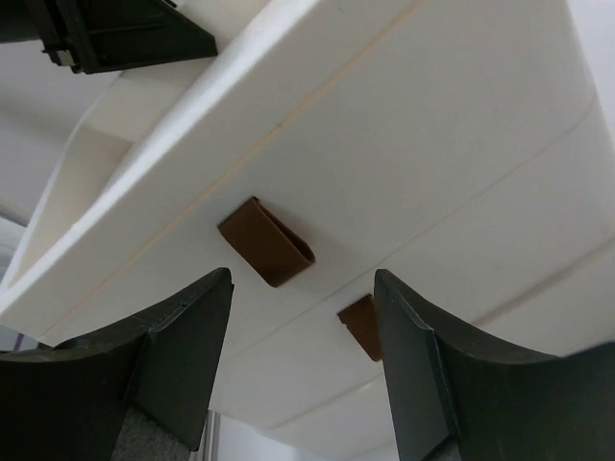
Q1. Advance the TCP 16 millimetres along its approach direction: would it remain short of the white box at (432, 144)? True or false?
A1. True.

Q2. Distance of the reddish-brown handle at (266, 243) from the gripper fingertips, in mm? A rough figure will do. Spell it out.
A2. Nineteen millimetres.

